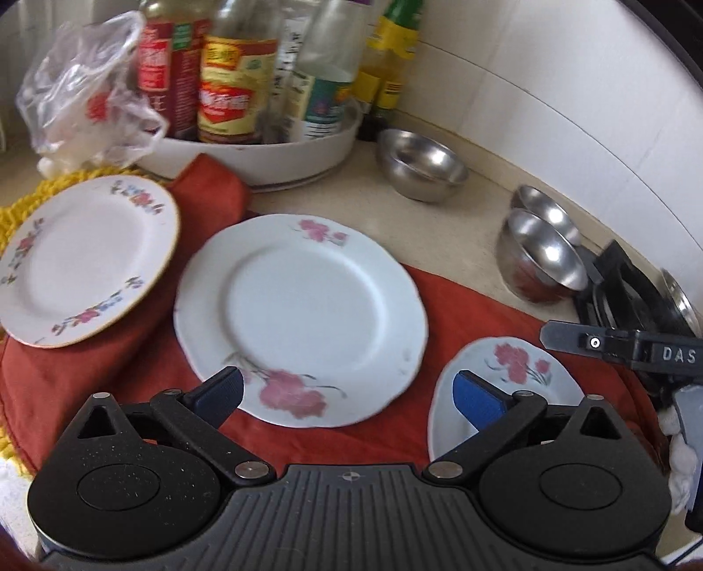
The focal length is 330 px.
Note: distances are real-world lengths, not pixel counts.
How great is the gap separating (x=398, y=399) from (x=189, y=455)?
17.3 centimetres

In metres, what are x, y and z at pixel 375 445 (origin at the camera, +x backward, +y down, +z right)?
(-0.194, 0.095, 0.016)

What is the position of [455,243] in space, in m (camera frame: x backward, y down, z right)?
(-0.353, -0.060, 0.117)

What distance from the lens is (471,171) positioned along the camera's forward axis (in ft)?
1.631

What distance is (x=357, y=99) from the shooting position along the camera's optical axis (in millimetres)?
398

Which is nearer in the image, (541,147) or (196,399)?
(196,399)

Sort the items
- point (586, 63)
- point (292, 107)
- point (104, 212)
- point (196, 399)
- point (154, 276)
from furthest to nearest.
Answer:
point (586, 63), point (292, 107), point (104, 212), point (154, 276), point (196, 399)

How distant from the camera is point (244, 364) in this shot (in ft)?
0.631

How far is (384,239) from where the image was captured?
1.053ft

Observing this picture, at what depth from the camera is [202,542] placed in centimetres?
3.8

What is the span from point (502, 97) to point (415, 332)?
42.3 cm

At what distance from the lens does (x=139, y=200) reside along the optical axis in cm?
22.9

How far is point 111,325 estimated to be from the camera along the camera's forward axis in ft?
0.554

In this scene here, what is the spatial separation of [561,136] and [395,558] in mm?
594

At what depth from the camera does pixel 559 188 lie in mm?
483

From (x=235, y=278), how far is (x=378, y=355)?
11.8cm

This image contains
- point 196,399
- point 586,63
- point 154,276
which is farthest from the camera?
point 586,63

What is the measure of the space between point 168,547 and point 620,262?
55.3 cm

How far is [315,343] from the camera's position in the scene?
8.74 inches

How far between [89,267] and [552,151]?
63.5 cm

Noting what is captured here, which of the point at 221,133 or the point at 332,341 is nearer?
the point at 332,341

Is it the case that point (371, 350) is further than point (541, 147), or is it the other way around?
point (541, 147)

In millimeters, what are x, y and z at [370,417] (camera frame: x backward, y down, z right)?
(-204, 79, 13)
